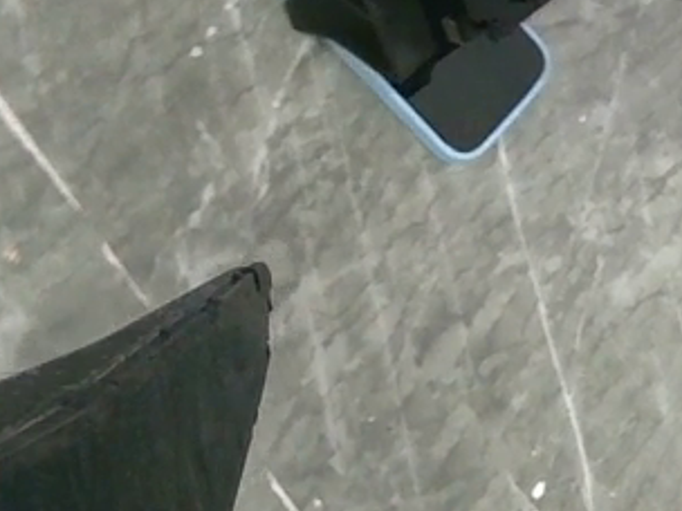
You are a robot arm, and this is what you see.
Estimate the distance between the camera and point <514, 234>.
Options: 0.24 meters | 0.14 meters | 0.43 meters
0.43 meters
Estimate the distance between the camera and point <21, 332>.
Options: 0.17 meters | 0.73 meters | 0.35 meters
0.35 meters
Estimate the distance between the camera and point <93, 117>.
Options: 0.25 meters | 0.37 meters
0.37 meters
Estimate the distance between the camera and point <171, 169>.
Options: 0.82 meters | 0.38 meters
0.38 meters
